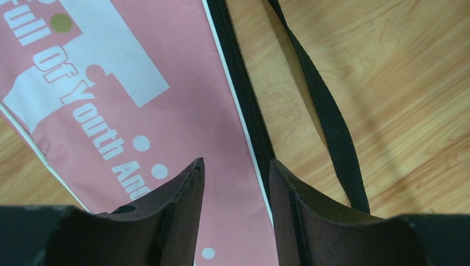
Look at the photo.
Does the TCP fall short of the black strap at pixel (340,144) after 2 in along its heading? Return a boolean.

False

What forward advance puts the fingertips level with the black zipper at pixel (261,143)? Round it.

3 cm

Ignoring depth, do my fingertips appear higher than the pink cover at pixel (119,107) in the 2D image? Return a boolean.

False

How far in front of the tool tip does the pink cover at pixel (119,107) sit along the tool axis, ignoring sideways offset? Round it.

3 cm

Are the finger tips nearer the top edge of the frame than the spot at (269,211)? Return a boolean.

True

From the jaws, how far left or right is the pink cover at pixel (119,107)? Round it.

Left: 8 cm

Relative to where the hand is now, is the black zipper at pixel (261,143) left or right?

Right

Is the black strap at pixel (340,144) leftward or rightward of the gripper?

Right

